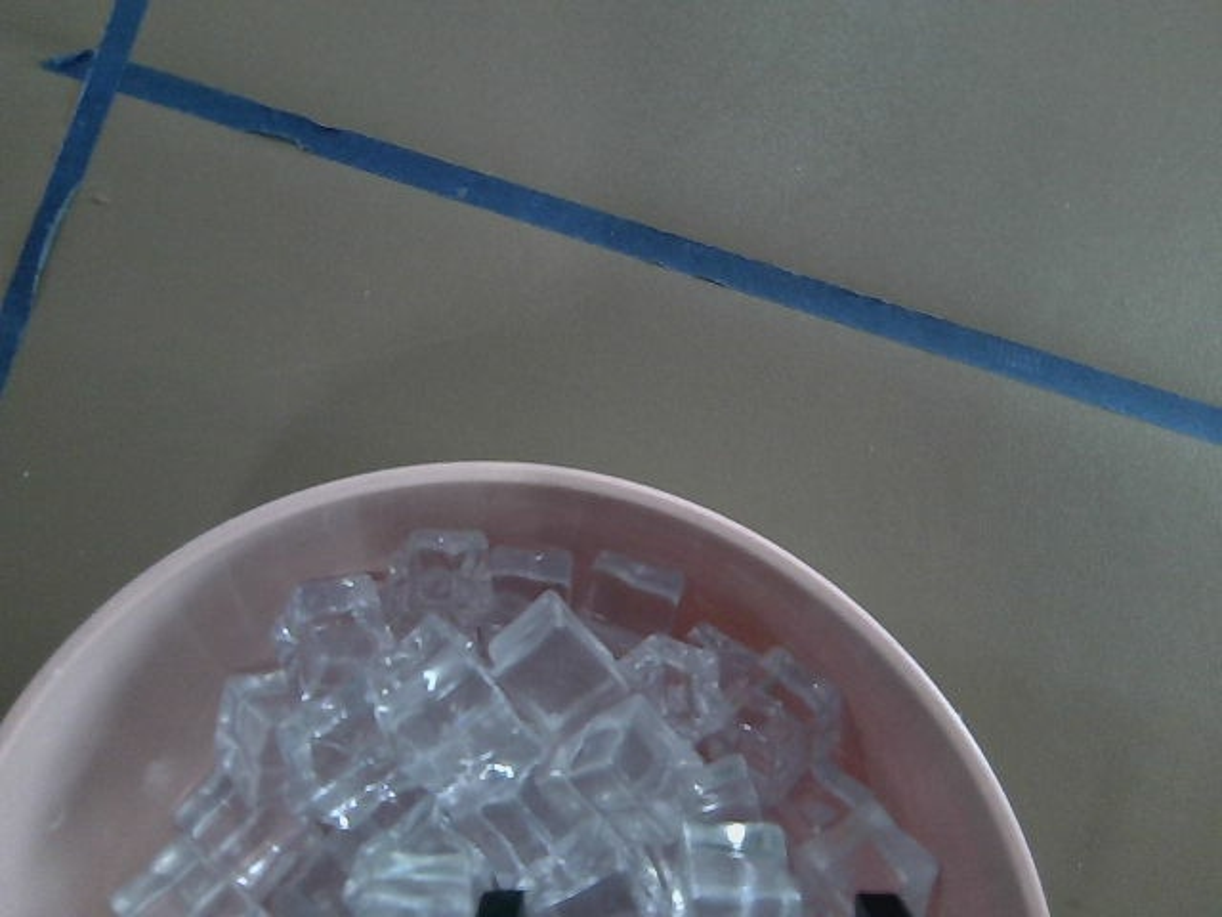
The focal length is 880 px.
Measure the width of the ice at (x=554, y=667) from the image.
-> 0.021 m.
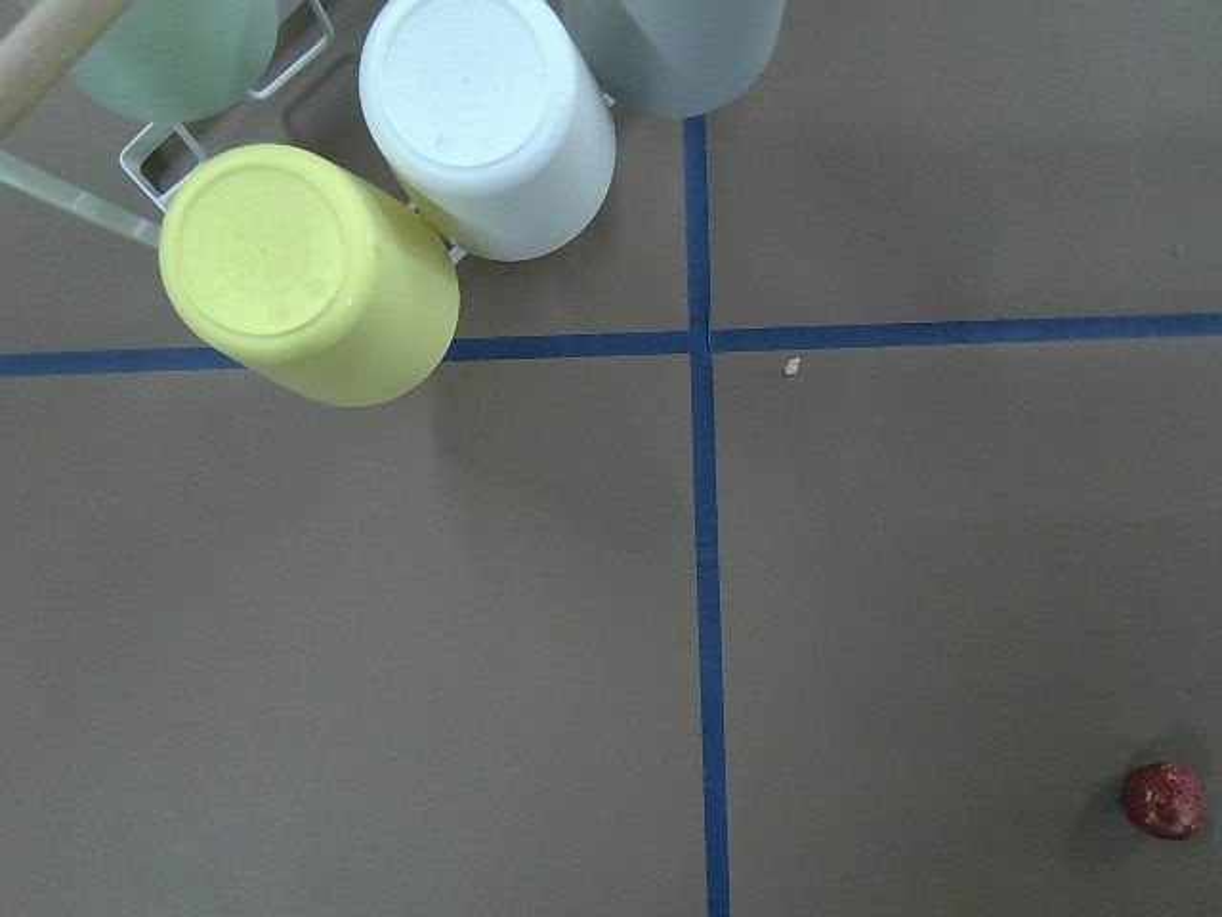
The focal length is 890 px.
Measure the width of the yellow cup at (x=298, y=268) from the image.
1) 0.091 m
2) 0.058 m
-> 2)
